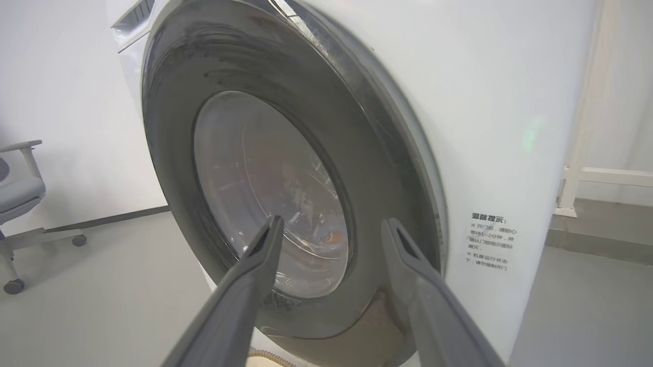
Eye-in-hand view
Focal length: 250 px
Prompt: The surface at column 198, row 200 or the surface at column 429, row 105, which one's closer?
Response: The surface at column 429, row 105

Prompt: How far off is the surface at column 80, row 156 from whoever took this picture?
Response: 132.8 centimeters

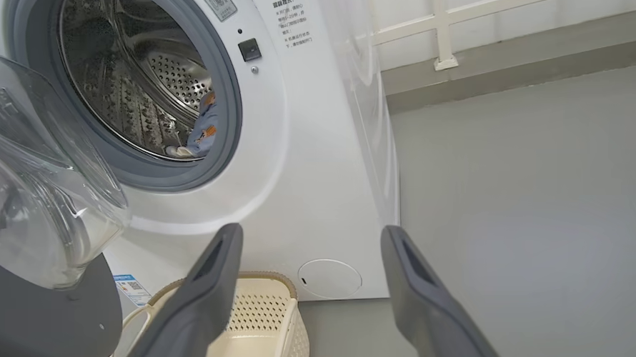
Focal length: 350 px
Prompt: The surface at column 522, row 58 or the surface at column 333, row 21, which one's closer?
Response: The surface at column 333, row 21

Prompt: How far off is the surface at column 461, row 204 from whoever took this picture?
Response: 73.0 centimeters

